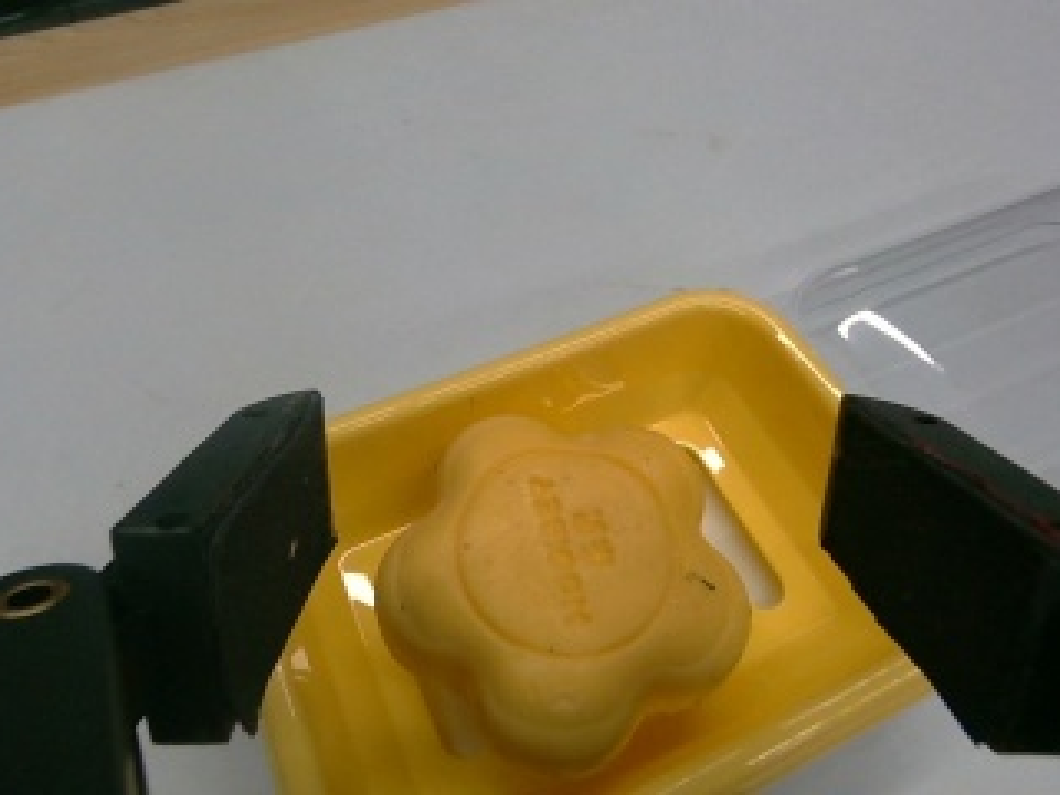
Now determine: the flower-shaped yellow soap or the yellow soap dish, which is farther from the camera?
The yellow soap dish.

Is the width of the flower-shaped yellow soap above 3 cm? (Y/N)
Y.

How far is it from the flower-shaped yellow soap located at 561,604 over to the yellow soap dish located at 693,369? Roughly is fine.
8 cm.

